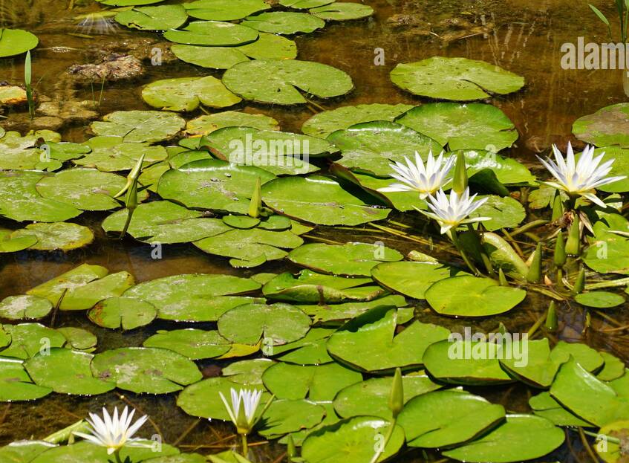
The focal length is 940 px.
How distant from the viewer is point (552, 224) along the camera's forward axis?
8.19ft

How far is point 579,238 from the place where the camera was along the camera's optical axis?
2314 millimetres

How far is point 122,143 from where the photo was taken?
9.36ft

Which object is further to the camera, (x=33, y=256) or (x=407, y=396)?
(x=33, y=256)

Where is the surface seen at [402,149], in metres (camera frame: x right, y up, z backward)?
(0.25, 0.24, -2.74)

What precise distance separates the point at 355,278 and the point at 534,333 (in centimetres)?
45

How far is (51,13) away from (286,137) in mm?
1403

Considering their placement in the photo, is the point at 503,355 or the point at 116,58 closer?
the point at 503,355

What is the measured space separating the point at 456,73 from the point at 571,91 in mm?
381

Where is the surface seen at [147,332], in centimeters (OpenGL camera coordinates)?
(-39, -24, -219)

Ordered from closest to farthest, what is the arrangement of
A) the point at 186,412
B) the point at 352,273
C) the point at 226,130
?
the point at 186,412 < the point at 352,273 < the point at 226,130

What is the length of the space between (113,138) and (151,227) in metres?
0.50

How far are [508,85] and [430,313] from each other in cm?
115

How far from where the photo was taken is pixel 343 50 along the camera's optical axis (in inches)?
134

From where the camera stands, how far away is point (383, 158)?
8.88 feet

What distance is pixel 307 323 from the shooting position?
7.09 ft

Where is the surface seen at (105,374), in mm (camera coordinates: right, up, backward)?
(-450, -307, -2020)

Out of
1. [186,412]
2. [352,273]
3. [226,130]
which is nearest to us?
[186,412]

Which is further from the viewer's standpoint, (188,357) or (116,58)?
(116,58)

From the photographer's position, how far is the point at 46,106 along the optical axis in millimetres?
3075

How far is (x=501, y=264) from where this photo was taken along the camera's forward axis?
2.33 meters

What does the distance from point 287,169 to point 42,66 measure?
1.17 metres

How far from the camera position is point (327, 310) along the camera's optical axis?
2206mm
